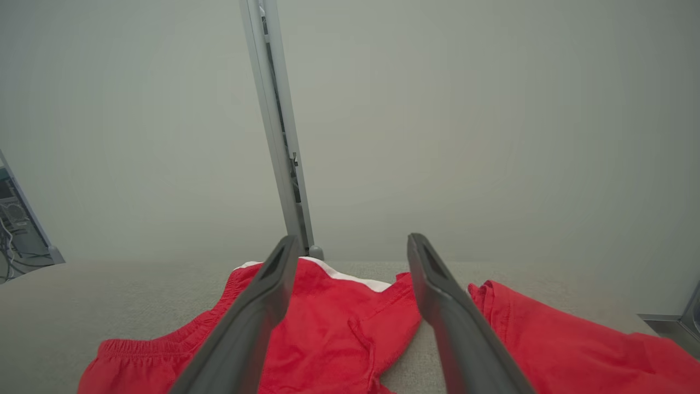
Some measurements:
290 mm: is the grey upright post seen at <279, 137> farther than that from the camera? Yep.
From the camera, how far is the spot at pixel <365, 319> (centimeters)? 27.1
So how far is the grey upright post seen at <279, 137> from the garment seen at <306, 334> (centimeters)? 49.8
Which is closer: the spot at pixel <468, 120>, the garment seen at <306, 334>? garment seen at <306, 334>
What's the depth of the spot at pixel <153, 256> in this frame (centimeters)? 84.9
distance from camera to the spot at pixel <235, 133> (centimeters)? 63.9
